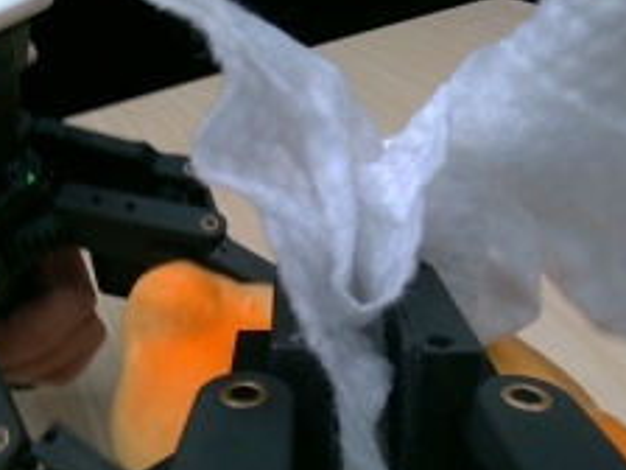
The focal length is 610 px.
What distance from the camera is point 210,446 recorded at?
60 mm

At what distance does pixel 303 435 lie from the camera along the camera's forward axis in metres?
0.08

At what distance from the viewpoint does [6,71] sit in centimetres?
14.5

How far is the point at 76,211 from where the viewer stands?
169 millimetres

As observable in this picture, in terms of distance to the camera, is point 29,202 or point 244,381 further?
point 29,202

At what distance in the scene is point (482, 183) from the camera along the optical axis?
3.76 inches

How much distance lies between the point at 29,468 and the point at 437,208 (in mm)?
107

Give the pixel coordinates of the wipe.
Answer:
(560, 169)

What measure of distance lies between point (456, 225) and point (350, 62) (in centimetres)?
48.3

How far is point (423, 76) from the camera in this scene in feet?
1.71

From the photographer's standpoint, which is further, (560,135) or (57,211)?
(57,211)

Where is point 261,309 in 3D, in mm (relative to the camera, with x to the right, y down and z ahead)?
(-10, 15, 119)

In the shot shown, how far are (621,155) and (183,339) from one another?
80mm

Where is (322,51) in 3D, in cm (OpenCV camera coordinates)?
(0.9, -17.3, 58.0)

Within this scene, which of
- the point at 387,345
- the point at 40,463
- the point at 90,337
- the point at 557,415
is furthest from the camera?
the point at 90,337

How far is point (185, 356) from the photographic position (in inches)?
4.40

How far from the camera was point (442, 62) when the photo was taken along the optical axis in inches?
21.26

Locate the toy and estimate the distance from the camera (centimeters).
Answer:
(185, 337), 11.3 centimeters

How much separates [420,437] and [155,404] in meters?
0.06
